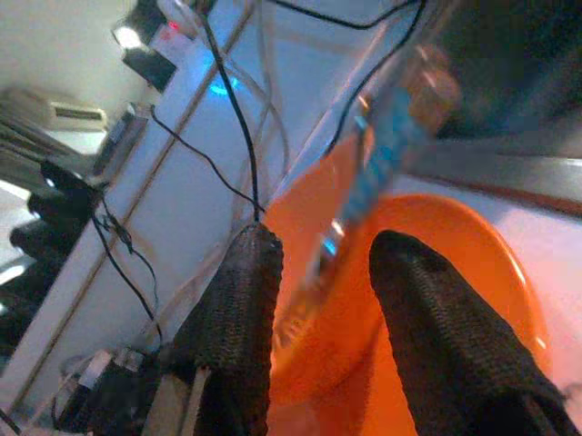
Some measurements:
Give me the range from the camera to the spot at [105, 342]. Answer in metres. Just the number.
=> 0.563
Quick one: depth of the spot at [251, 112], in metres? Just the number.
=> 0.494
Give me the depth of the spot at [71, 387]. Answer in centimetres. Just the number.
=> 53.0
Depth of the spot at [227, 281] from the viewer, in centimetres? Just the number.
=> 7.4
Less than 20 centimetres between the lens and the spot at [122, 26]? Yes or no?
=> no
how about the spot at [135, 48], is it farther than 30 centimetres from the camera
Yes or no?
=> yes
